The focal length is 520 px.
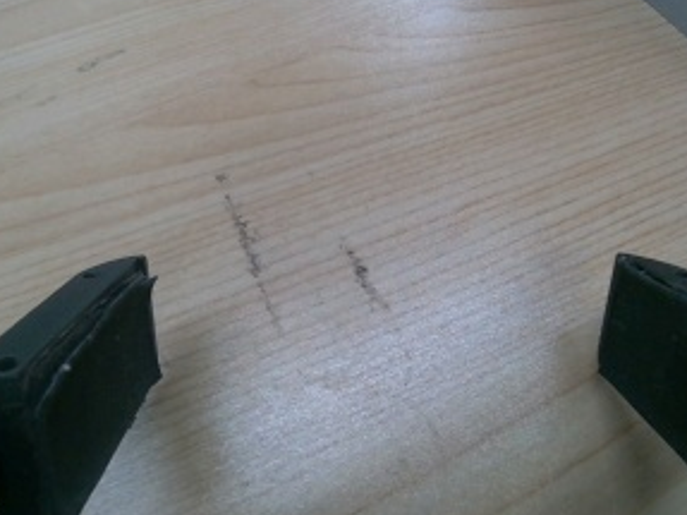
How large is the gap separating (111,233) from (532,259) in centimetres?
9.7

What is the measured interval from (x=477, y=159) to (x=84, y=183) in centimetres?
9.8

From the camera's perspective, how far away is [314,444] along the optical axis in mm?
101

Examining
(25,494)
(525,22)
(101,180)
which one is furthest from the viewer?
(525,22)

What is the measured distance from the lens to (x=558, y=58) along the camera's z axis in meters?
0.14

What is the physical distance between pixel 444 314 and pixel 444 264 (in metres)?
0.01

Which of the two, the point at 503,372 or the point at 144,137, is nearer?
the point at 503,372

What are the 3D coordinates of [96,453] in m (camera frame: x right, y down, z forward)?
(-0.034, 0.027, 0.070)

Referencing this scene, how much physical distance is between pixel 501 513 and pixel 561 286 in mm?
48

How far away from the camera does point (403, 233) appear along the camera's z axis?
0.12 meters

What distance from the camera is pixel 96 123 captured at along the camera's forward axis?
136 millimetres

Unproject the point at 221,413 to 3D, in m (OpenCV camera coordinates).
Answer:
(-0.025, 0.031, 0.103)

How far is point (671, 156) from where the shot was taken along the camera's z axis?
0.421ft

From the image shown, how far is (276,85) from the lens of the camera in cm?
14.0

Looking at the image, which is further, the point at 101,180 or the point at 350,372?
the point at 101,180

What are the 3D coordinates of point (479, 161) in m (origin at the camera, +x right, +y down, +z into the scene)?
(0.033, -0.024, 0.128)

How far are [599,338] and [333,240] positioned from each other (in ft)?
0.20

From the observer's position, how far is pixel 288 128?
13.4 cm

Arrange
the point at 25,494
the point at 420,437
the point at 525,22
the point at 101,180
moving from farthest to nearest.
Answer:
the point at 525,22 → the point at 101,180 → the point at 420,437 → the point at 25,494

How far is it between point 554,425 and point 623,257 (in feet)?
0.12

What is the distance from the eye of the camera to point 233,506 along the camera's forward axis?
0.315ft

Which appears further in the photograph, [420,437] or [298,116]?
[298,116]

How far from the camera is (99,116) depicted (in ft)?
0.45
